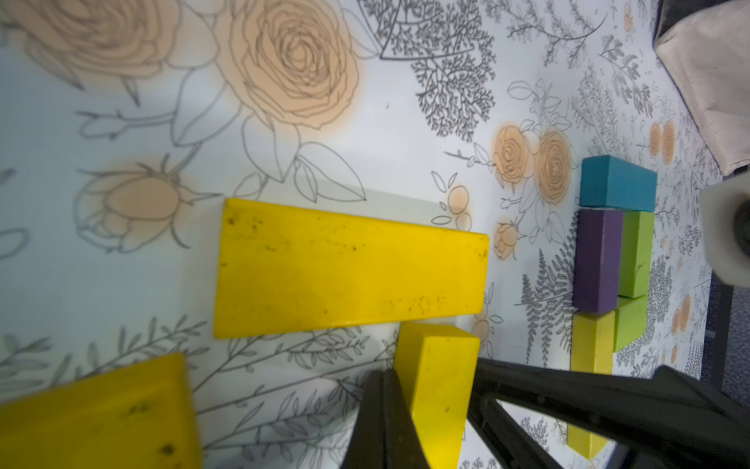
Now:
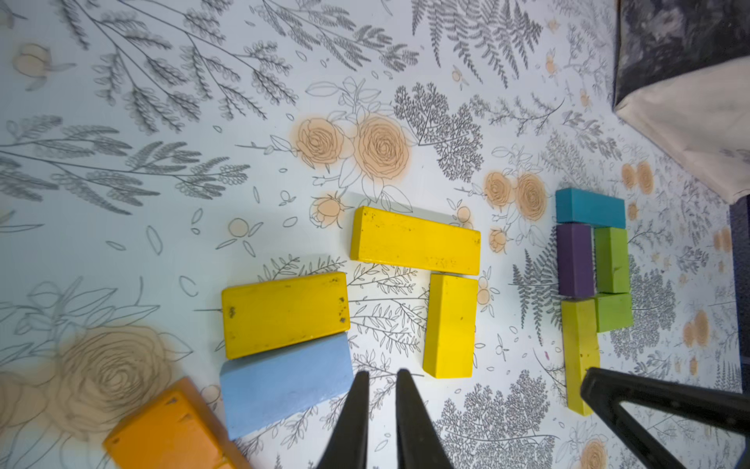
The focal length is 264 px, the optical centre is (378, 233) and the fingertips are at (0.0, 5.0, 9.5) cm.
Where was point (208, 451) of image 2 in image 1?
out of view
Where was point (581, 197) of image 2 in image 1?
[618, 170]
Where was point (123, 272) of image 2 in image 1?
out of view
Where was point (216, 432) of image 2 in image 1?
out of view
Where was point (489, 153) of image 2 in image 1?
[503, 90]
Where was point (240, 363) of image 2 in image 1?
out of view
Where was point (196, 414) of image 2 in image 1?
out of view
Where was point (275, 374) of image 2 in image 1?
out of view
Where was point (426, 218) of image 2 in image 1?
[391, 217]
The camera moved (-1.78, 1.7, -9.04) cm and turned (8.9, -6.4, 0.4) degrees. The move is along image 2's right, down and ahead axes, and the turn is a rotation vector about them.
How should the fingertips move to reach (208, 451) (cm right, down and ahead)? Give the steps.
Match in image 1: out of view, so can't triangulate
Estimated depth ≈ 11.6 cm
Right of the camera ≈ -7.5 cm
Down from the camera ≈ 9.0 cm
Offset = (right, down, depth) − fingertips = (-7.5, 9.0, 11.6) − (0.0, 5.0, 9.5) = (-7.5, 4.0, 2.1) cm
Between the fingers? no
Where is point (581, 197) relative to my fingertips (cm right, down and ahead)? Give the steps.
Match in image 1: (618, 170)
Lens distortion: small
Without the rotation = (618, 170) rotated by (-8.9, 6.4, -0.4) degrees = (670, 205)
Shift in x = 670 − 581 = 89 px
Pixels from centre = 670 − 378 = 292 px
Depth = (focal length × move right − pixels from centre × move ahead) / shift = (264 × (-1.78) − 292 × (-9.04)) / 89 = (-469.92 − (-2639.68)) / 89 = 2169.76 / 89 = 24.4 cm
Right of the camera ≈ 18.8 cm
Down from the camera ≈ -3.1 cm
Offset = (right, down, depth) − fingertips = (18.8, -3.1, 24.4) − (0.0, 5.0, 9.5) = (18.8, -8.1, 14.9) cm
Between the fingers? no
